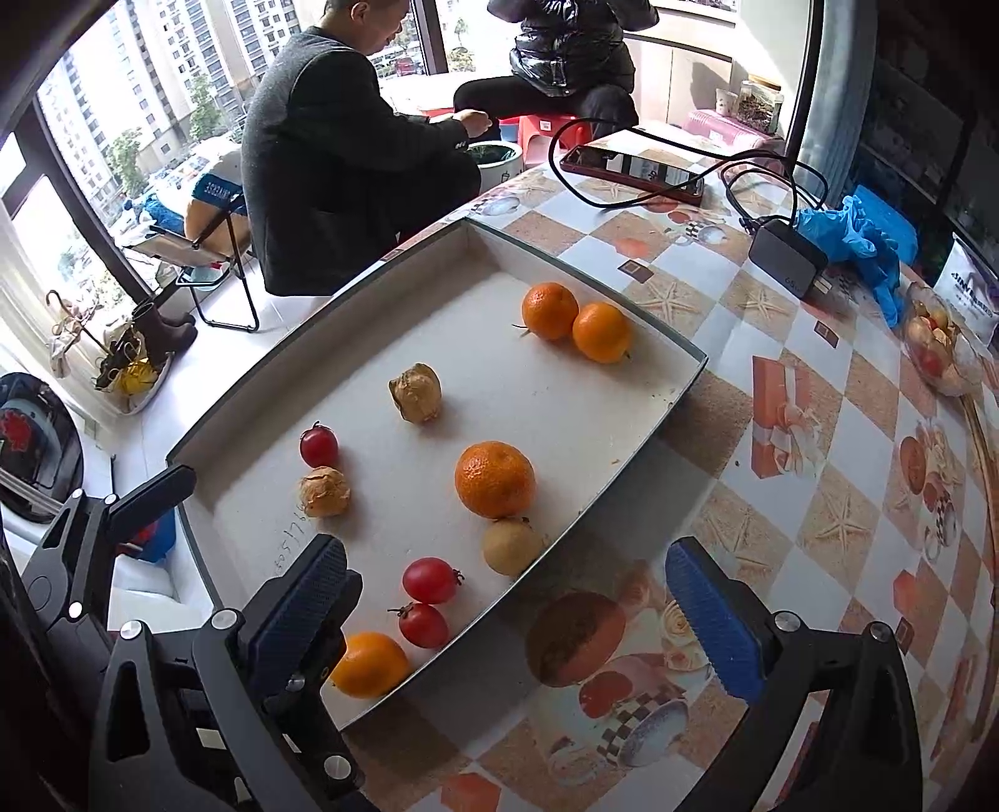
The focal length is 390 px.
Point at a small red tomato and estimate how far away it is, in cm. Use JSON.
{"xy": [421, 624], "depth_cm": 15.4}
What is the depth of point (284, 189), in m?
0.583
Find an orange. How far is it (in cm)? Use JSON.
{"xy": [494, 478], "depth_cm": 16.9}
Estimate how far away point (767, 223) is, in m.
0.241
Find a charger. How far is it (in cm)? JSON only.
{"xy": [778, 249], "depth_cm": 23.7}
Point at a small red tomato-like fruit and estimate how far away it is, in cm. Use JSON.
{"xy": [428, 579], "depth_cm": 16.1}
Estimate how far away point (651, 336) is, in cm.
21.0
